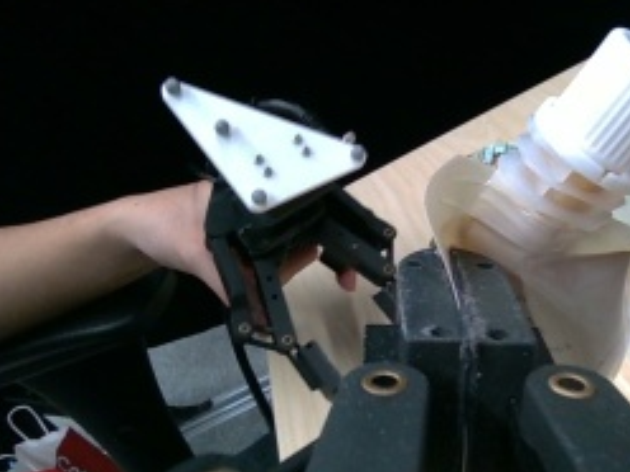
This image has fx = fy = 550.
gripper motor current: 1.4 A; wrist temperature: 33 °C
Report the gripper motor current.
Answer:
1.4 A
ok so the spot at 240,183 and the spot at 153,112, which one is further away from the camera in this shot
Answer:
spot at 153,112
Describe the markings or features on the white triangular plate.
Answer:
It is plain white and dotted with several small grey round studs.
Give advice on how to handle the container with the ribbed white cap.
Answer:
Grip it gently and keep it upright so its soft body isn't squeezed too hard.
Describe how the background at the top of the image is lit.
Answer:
Very dark, almost black
